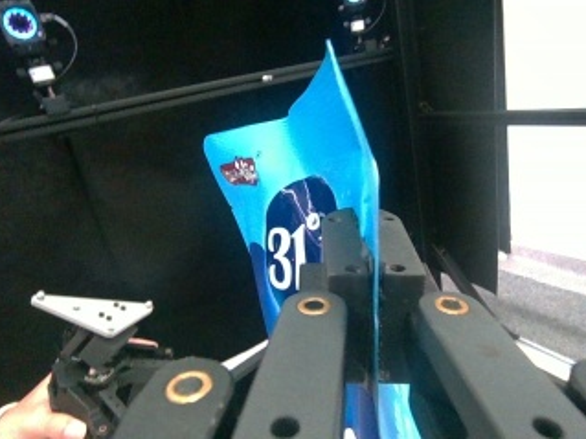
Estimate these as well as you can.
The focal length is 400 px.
Operator: Point x=10, y=359 is how far from the camera in cm?
Robot: 106.5cm, roughly.
Operator: How much distance separates the camera from point x=574, y=158 in cm?
Robot: Maybe 142.6cm.
Operator: What's the depth to point x=577, y=123 in cm?
Robot: I'd estimate 92.7cm.
